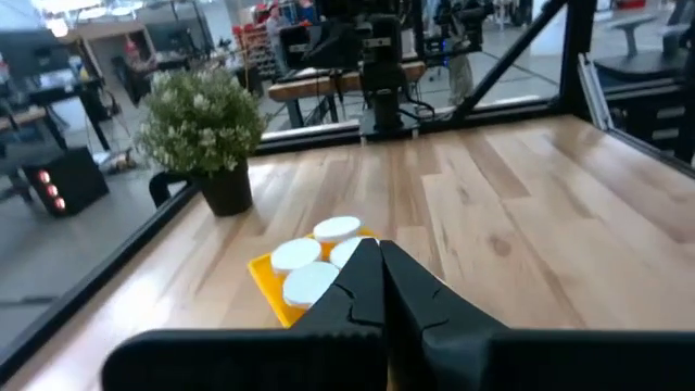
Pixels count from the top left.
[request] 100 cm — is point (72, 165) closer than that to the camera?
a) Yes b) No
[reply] b)
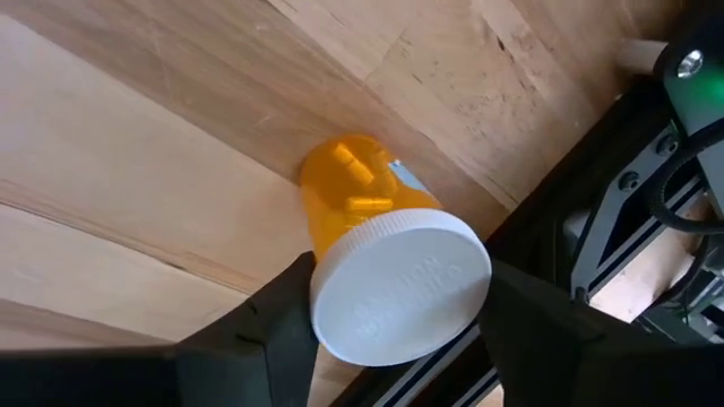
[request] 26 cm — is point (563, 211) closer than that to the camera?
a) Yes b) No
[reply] a)
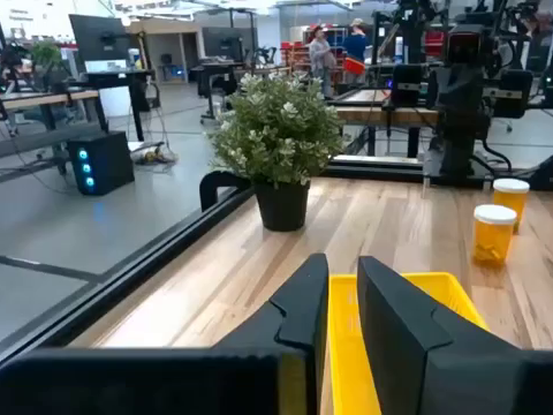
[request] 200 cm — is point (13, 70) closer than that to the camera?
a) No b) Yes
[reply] a)
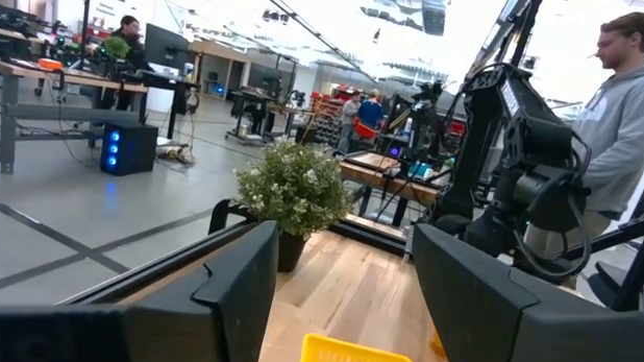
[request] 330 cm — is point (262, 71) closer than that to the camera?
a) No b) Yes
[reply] a)
